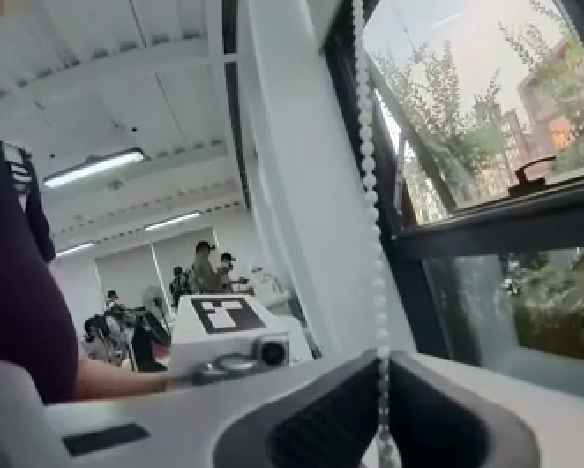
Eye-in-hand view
(1) I want to know how far the spot at pixel (x=397, y=237) is from the camera. Report lengths in metres.
Solution: ~0.771 m
(2) I want to know how far the spot at pixel (x=429, y=16) is from the camera. Report lengths in metres.
Solution: ~0.521 m
(3) I want to know how far the spot at pixel (x=539, y=37) is from the camera. Report lengths in metres.
Solution: ~0.292 m
(4) I want to know how far the spot at pixel (x=336, y=39) is from the camera. Report lengths in metres.
Solution: ~0.834 m
(5) I want to know how far the spot at pixel (x=549, y=221) is from the camera. Report lengths in metres.
Solution: ~0.283 m
(6) I want to know how far the spot at pixel (x=233, y=193) is from the camera. Report lengths in metres.
Solution: ~4.700 m
(7) Camera-to-spot at pixel (x=290, y=170) range? Report lengths in metres.
Solution: ~0.823 m
